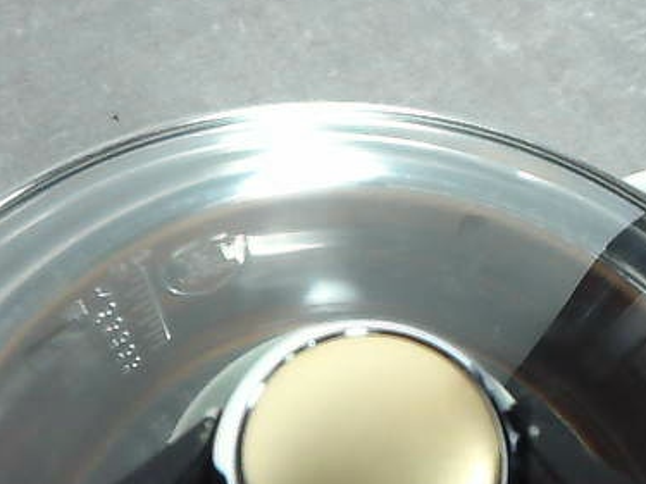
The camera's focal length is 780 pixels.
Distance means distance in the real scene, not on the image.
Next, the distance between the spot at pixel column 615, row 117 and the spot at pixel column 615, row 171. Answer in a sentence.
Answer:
Going straight from the spot at pixel column 615, row 117 to the spot at pixel column 615, row 171 covers 0.033 m.
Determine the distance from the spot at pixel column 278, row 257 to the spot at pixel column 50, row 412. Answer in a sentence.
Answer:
The vector from the spot at pixel column 278, row 257 to the spot at pixel column 50, row 412 has a length of 0.072 m.
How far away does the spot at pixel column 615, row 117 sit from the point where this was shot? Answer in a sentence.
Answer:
Measured from the camera, the spot at pixel column 615, row 117 is 0.391 m away.
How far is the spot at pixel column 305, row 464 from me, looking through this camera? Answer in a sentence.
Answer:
The distance from the camera to the spot at pixel column 305, row 464 comes out to 0.110 m.
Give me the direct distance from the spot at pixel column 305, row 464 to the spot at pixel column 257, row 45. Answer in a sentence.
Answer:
The spot at pixel column 257, row 45 lies at a distance from the spot at pixel column 305, row 464 of about 0.336 m.
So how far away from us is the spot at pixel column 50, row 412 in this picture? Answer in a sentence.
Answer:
The z-distance from the camera to the spot at pixel column 50, row 412 is 0.208 m.
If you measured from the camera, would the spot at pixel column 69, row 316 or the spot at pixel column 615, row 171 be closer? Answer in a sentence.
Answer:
Comparing the spot at pixel column 69, row 316 and the spot at pixel column 615, row 171, the smaller distance from the camera belongs to the spot at pixel column 69, row 316.
